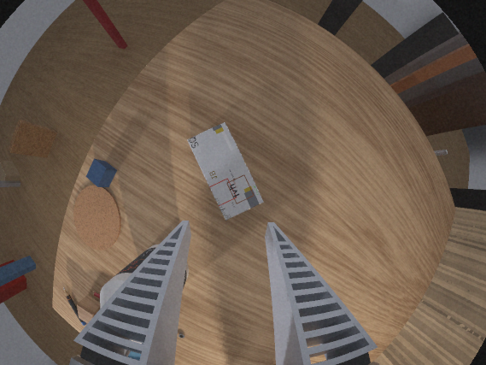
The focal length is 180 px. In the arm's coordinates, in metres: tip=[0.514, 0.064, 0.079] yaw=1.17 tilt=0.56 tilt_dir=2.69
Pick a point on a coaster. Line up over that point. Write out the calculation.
Coaster: at (97, 217)
Spot straight below the gripper: (226, 213)
Error right in the picture: about -0.187 m
Error up in the picture: about -0.016 m
Picture right, in the arm's axes = (cos(yaw), sin(yaw)) = (cos(1.17), sin(1.17)) = (0.390, 0.921)
Picture up, in the arm's axes = (-sin(yaw), cos(yaw)) = (-0.921, 0.390)
Move = error right * picture right + error up * picture up = -0.187 * (0.390, 0.921) + (-0.016) * (-0.921, 0.390) = (-0.058, -0.178) m
Goal = tip + move = (0.514, 0.064) + (-0.058, -0.178) = (0.456, -0.114) m
Length of the move = sqrt((-0.058)^2 + (-0.178)^2) = 0.187 m
Lined up already (within 0.02 m)? 0.187 >= 0.02, so no
